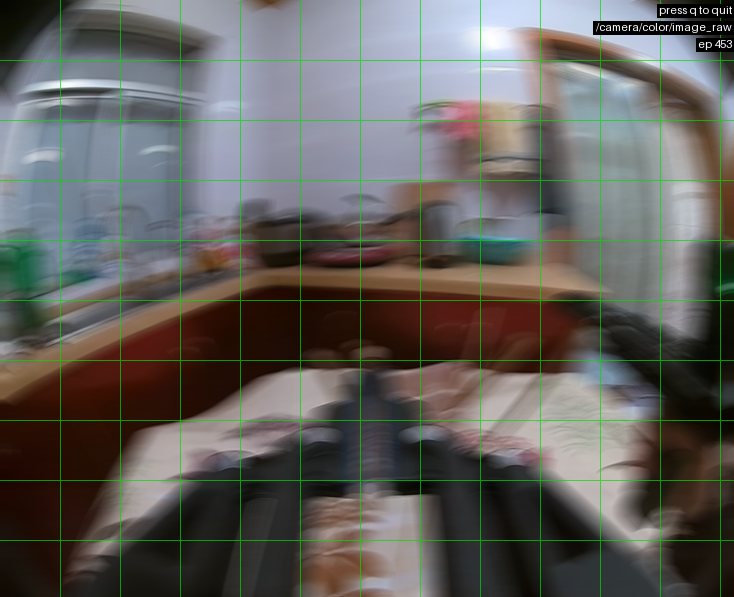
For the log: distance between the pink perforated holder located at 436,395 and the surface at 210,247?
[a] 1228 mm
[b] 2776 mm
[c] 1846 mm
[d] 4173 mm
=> a
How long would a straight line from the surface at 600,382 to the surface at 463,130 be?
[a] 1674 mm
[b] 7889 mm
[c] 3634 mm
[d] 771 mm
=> a
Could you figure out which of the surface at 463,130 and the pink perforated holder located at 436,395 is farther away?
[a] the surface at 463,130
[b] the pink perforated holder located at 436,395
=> a
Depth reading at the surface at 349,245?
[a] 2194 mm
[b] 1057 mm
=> b
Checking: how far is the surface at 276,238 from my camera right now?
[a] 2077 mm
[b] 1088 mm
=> b
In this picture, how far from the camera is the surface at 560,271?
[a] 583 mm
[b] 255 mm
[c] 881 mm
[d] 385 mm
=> c
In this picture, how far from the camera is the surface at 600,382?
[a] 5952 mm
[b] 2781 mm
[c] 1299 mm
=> c
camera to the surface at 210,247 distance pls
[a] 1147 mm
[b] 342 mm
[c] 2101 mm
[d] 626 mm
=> a
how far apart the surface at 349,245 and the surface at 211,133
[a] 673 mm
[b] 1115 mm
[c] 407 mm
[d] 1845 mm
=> b
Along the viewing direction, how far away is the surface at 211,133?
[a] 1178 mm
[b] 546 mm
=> a
